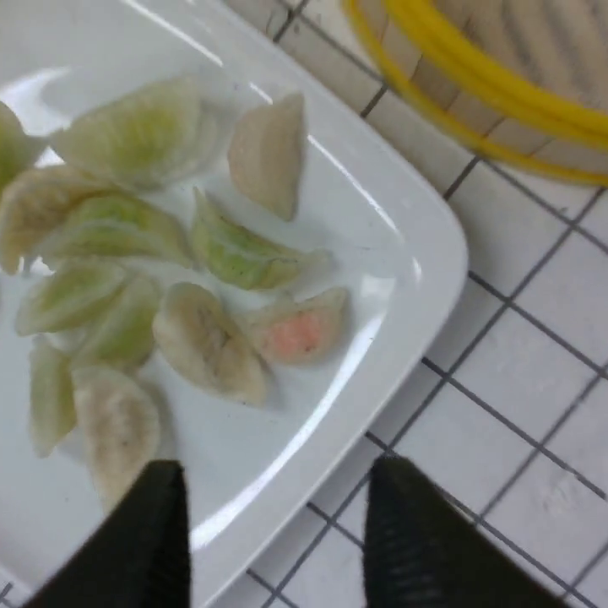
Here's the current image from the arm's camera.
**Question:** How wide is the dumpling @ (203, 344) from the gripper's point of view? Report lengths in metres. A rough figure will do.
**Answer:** 0.03 metres

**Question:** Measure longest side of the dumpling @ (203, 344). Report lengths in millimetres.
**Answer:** 57 millimetres

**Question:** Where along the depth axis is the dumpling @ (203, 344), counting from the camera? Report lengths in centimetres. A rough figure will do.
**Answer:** 32 centimetres

